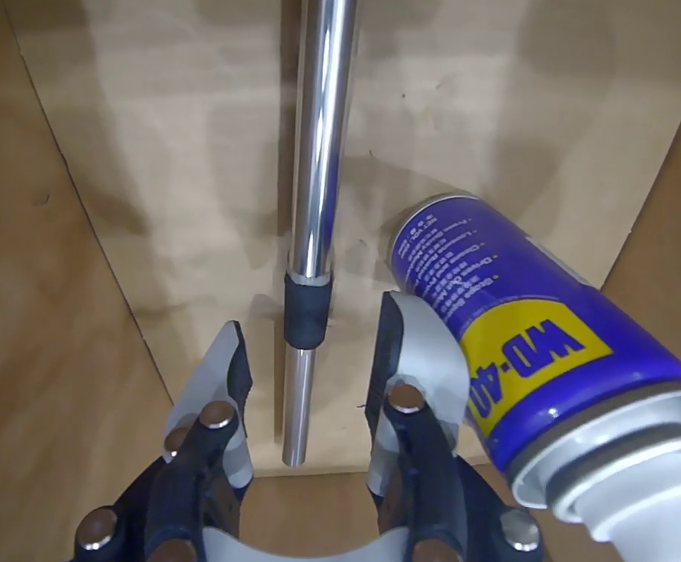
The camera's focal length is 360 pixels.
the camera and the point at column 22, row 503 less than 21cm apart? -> yes
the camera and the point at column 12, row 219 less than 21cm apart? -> yes
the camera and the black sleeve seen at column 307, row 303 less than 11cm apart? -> no
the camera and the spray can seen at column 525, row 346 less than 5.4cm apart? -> no
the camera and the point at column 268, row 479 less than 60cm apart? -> yes
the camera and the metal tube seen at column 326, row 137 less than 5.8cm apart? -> no
